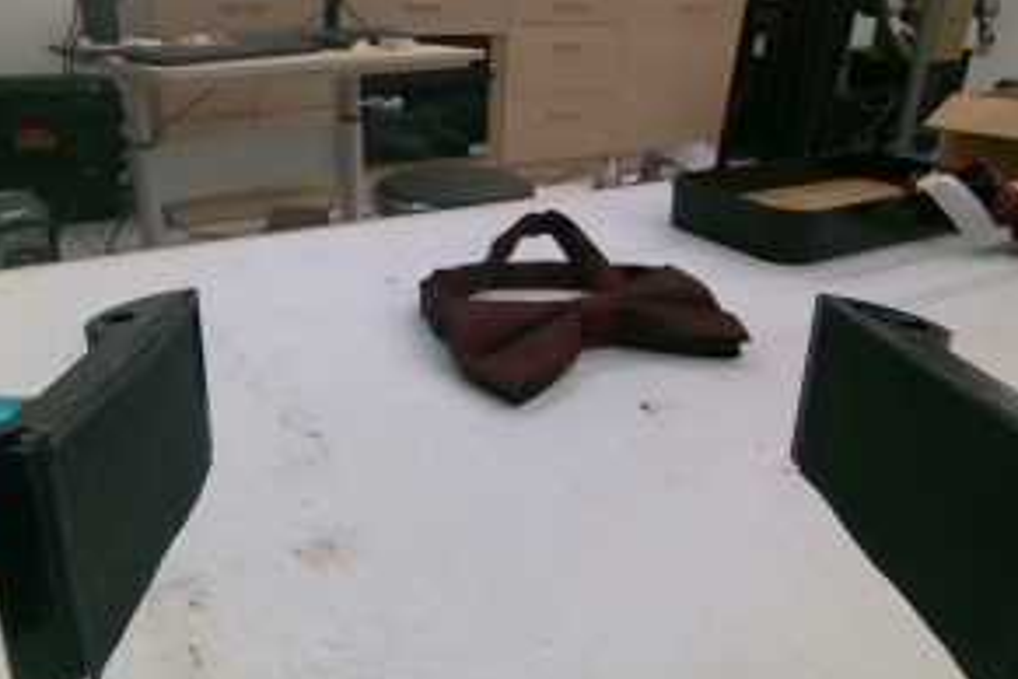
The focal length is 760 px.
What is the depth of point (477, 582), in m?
0.19
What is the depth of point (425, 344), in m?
0.31
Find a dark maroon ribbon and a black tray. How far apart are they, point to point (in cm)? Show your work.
Dark maroon ribbon: pixel (652, 309), depth ≈ 30.4 cm
Black tray: pixel (729, 211), depth ≈ 42.3 cm
Offset across the image ≈ 9.4 cm
Depth offset = 42.3 − 30.4 = 11.9 cm
Total distance = √(offset across the image² + depth offset²) = √(9.4² + 11.9²) = 15.2 cm
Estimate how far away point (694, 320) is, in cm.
30.5
